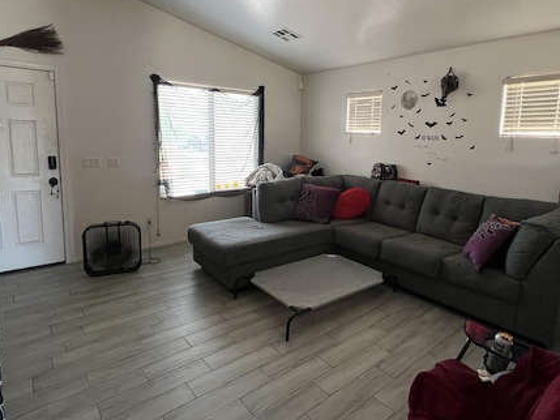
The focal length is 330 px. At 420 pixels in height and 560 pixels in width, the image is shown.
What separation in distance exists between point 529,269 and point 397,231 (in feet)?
4.35

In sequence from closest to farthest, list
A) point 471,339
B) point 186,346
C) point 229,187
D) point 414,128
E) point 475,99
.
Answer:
1. point 471,339
2. point 186,346
3. point 475,99
4. point 414,128
5. point 229,187

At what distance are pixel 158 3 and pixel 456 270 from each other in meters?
4.13

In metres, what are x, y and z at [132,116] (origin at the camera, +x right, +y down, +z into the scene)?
(-1.72, -1.12, 3.90)

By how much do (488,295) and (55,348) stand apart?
3.07 meters

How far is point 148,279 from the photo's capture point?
3.41 metres

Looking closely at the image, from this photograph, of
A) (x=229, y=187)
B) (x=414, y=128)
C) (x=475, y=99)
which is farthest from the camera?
(x=229, y=187)

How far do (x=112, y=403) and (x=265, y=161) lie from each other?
12.2 feet

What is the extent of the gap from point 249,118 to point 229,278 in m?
2.67

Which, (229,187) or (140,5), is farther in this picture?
(229,187)

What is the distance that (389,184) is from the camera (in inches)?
151

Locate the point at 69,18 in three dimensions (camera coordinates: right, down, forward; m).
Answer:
(-2.15, -1.98, 3.35)

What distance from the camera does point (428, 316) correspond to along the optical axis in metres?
2.73

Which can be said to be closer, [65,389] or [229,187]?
[65,389]

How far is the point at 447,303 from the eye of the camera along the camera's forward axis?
2756 mm

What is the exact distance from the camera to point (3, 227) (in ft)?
11.2

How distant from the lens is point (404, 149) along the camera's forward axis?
12.8ft

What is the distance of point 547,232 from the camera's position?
217 cm

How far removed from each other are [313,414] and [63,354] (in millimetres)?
1657

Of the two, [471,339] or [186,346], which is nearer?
[471,339]

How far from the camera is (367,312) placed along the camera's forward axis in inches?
110

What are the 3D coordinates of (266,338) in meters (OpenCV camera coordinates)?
(-0.08, 0.90, 2.46)

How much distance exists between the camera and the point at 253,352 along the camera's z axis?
2312 mm
